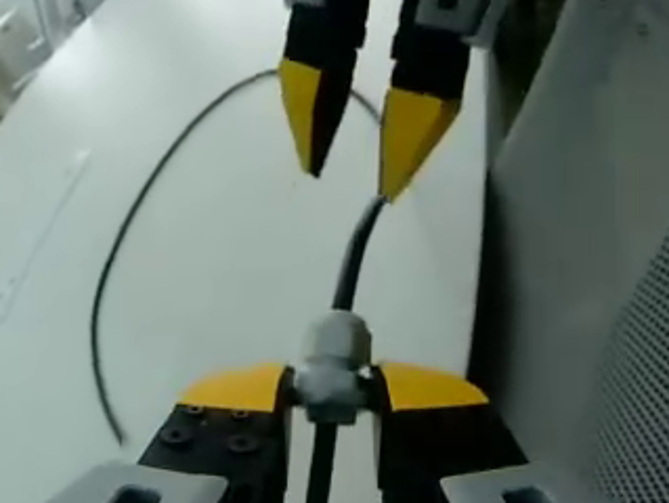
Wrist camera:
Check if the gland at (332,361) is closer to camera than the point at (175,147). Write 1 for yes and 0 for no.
1
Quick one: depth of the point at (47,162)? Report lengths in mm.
roughly 660 mm
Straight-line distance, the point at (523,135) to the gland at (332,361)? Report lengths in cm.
roughly 25.0 cm
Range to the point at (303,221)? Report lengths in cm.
roughly 40.6 cm
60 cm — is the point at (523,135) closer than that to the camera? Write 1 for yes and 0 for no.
1
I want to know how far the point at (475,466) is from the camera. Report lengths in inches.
roughly 2.6 in
